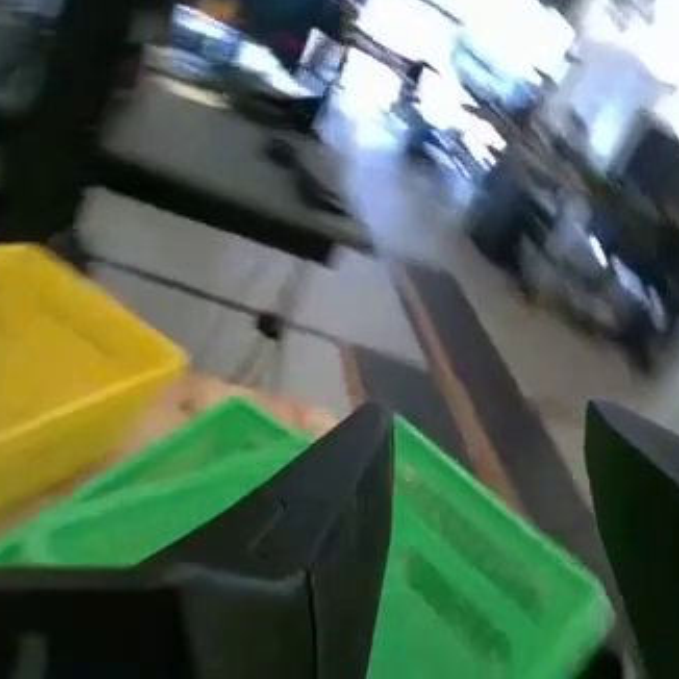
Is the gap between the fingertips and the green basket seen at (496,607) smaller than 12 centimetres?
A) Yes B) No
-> B
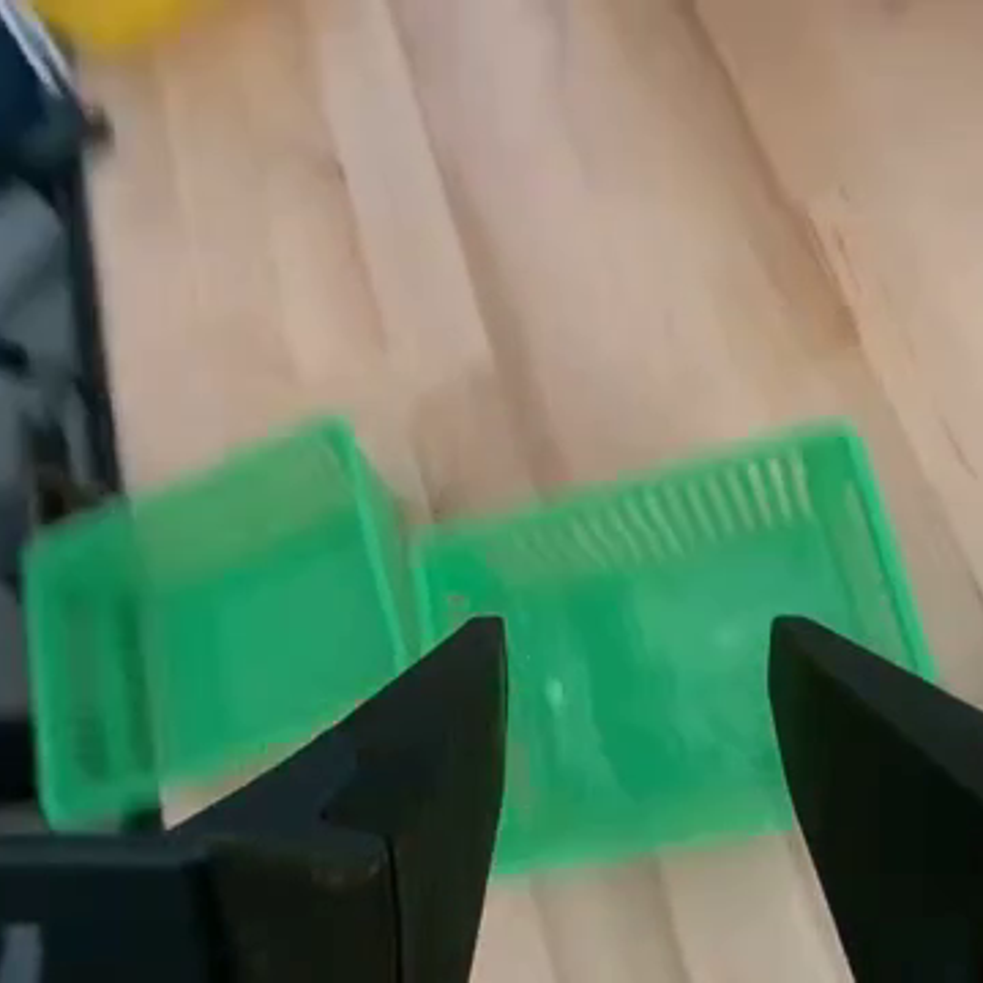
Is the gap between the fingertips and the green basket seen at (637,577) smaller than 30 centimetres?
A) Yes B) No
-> A
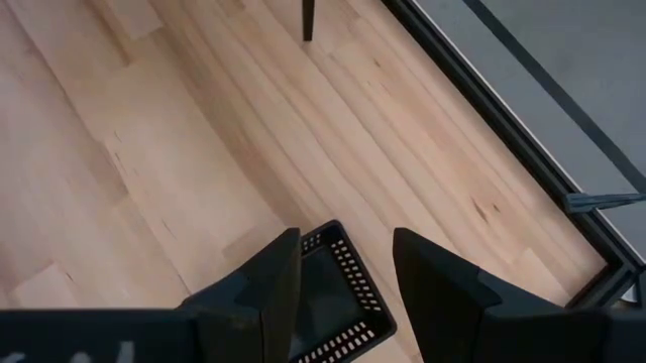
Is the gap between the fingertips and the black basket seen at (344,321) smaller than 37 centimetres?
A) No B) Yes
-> B
